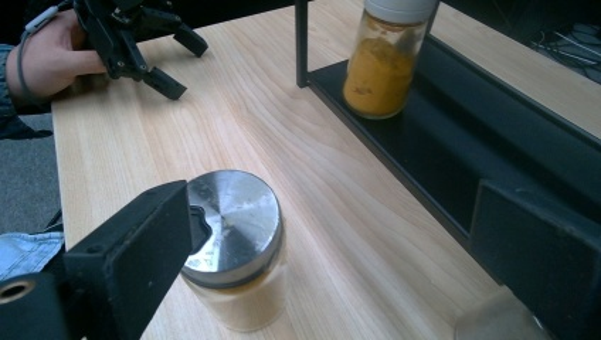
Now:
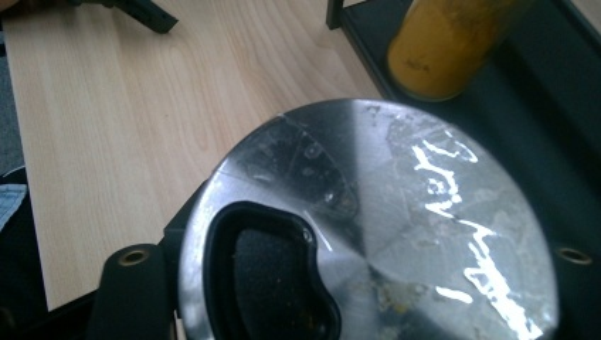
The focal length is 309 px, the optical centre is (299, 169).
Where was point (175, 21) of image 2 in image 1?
[184, 89]
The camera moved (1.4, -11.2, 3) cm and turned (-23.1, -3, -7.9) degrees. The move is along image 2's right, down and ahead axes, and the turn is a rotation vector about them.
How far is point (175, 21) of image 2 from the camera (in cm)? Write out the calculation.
Match in image 1: (184, 89)
Lens distortion: small
With the camera's turn undone = (184, 89) rotated by (23.1, 3, 7.9) degrees = (202, -84)
Shift in y = -84 − 21 = -105 px
Pixels from centre = -84 − 169 = -253 px
Depth = (focal length × move down − pixels from centre × move ahead) / shift = (309 × (-11.2) − (-253) × 3) / (-105) = (-3460.8 − (-759)) / (-105) = -2701.8 / (-105) = 25.7 cm
